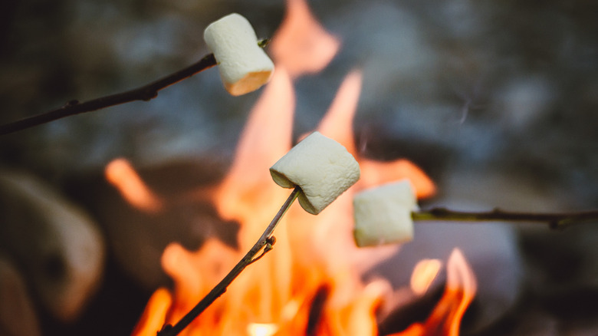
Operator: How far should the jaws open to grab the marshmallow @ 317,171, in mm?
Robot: 31 millimeters.
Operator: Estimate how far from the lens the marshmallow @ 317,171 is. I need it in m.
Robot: 0.197 meters.
